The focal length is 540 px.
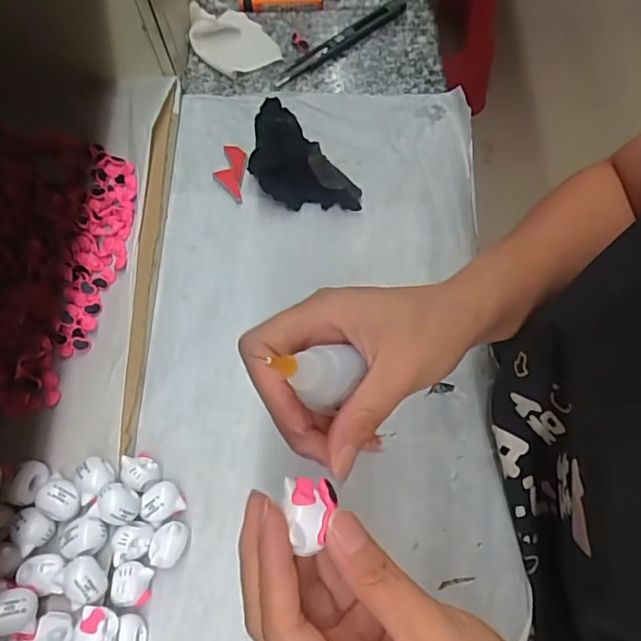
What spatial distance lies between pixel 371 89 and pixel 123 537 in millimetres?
397

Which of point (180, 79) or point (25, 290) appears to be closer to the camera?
point (25, 290)

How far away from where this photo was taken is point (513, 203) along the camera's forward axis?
158.8 cm

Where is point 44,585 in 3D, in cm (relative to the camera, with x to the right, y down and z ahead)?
(-14.7, 14.1, 29.6)

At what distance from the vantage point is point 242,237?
0.418m

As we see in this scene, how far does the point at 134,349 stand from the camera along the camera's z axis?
36.8 centimetres

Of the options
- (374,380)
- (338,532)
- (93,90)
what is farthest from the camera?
(93,90)

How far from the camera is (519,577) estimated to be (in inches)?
12.61

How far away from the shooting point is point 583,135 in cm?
167.2

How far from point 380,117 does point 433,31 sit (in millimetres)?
121

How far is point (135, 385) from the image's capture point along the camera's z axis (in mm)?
358

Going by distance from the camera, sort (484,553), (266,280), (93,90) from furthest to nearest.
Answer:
(93,90) > (266,280) > (484,553)

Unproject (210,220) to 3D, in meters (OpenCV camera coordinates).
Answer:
(-0.086, -0.078, 0.427)

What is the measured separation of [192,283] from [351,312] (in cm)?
20.8

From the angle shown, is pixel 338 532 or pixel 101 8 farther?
pixel 101 8

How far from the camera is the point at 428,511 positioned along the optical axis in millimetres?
334

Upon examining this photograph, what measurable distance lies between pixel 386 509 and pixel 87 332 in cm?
22.7

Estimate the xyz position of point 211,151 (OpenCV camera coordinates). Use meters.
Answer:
(-0.090, -0.141, 0.455)

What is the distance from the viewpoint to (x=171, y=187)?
441 millimetres

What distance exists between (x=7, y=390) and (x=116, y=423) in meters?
0.072

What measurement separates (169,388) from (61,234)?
0.137 meters

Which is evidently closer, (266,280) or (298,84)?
(266,280)

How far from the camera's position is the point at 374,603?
184 mm
